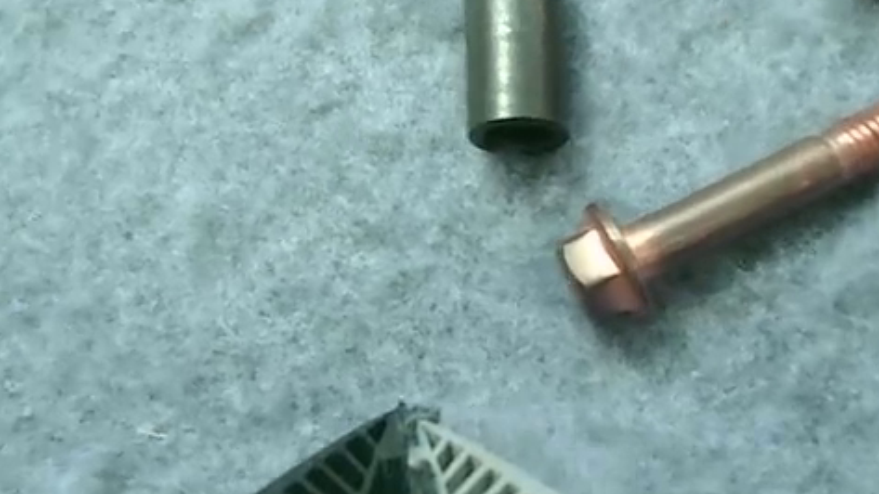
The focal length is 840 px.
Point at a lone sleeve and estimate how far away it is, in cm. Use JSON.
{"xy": [513, 39], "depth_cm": 13.9}
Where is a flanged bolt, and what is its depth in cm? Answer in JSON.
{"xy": [783, 188], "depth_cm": 13.2}
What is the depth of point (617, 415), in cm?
14.0
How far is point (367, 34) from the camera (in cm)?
16.1
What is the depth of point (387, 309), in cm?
15.2
